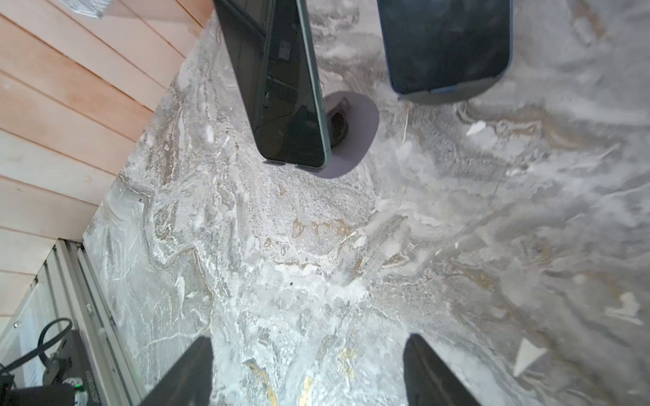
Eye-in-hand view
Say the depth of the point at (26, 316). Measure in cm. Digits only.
47.3

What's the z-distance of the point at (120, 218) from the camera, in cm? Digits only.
42.1

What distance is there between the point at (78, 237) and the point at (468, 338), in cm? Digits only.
66.4

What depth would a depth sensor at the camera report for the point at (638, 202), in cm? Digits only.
16.1

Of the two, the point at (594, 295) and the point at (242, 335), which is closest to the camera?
point at (594, 295)

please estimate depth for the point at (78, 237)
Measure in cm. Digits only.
53.9

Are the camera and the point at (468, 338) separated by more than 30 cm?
no

